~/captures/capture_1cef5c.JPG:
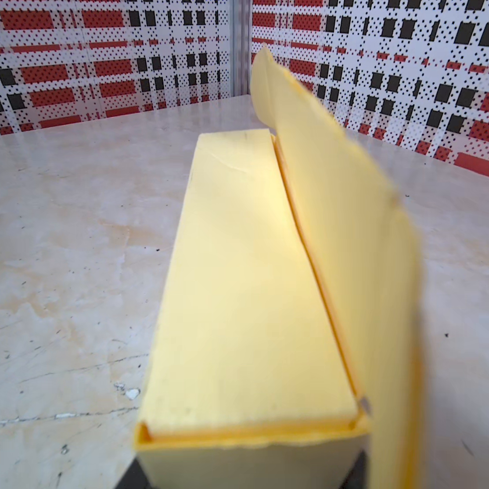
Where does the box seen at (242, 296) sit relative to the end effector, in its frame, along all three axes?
0 mm right, then 46 mm up, then 0 mm forward
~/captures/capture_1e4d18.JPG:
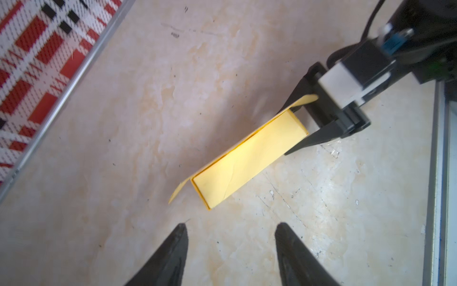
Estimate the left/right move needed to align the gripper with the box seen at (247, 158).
21 mm right
